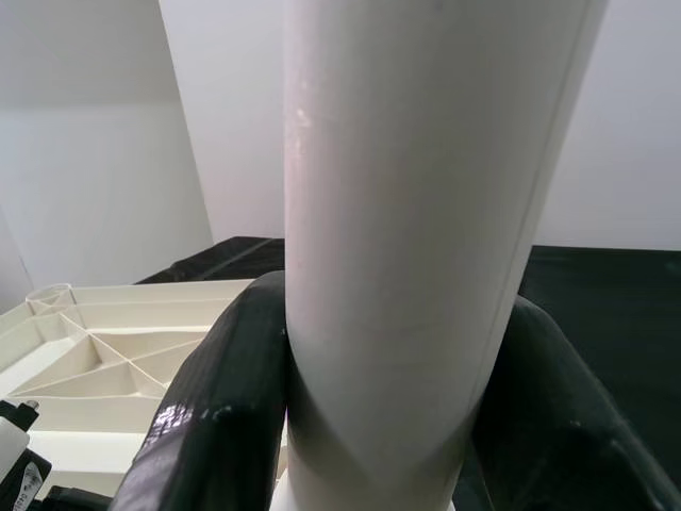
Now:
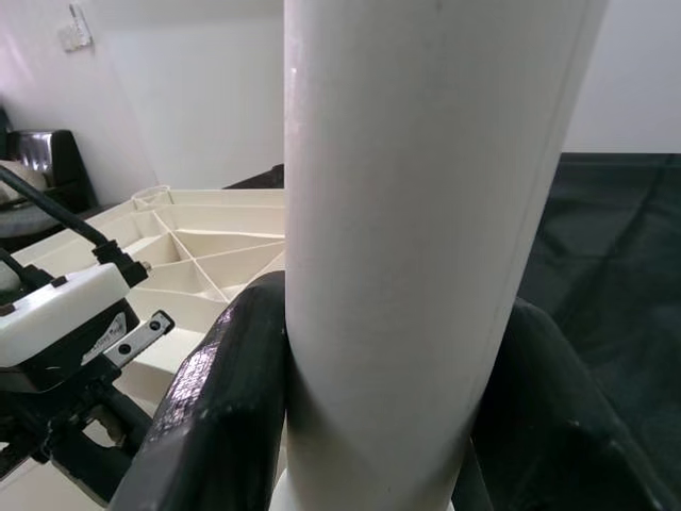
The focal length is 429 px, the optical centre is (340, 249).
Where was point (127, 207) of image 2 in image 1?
[21, 311]
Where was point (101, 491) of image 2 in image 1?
out of view
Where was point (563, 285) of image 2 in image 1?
hidden
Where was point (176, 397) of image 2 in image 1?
on the gripper
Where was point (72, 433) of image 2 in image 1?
out of view
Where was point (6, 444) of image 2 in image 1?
out of view
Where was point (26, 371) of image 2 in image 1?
out of view
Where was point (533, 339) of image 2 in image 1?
on the gripper
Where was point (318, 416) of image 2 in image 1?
on the gripper
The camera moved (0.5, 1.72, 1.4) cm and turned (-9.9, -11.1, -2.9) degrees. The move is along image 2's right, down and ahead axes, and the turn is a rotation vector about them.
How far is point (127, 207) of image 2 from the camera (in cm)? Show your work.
In image 1: (21, 311)
Lens distortion: small
Without the rotation = (21, 311) rotated by (9.9, 11.1, 2.9) degrees = (136, 221)
Disparity in y = 221 - 207 = 14 px
Pixels from centre = 221 - 249 = -28 px
Depth = (focal length · move down - pixels from centre · move ahead) / disparity = (429 · 1.72 - (-28) · 1.4) / 14 = (737.88 - (-39.2)) / 14 = 777.08 / 14 = 55.5 cm
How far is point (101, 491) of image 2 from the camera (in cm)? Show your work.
In image 1: out of view, so can't triangulate
Depth ≈ 19.9 cm
